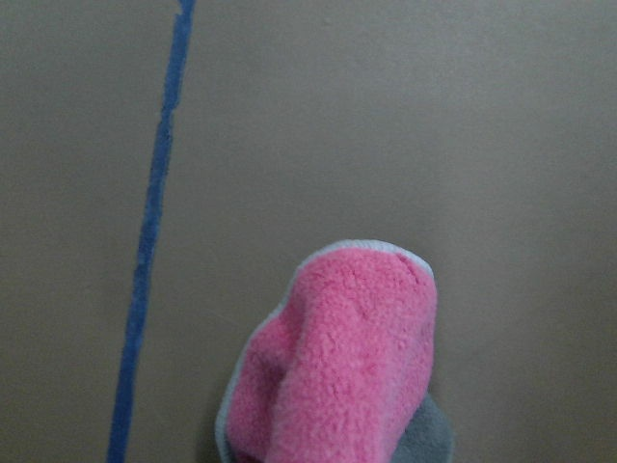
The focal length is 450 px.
The spot at (50, 225) is how far from the spot at (86, 241) (metres)?
Answer: ~0.022m
How much distance separates the camera from the spot at (359, 175) (metres)?
Answer: ~0.243m
At what distance from the camera does the spot at (86, 241) appear (metres)?
Answer: ~0.240m
distance camera the spot at (470, 112)
Report lengths in metres.
Answer: ~0.246m
Tell me the distance from the camera to the spot at (189, 101). Report lengths in metres.
Answer: ~0.247m
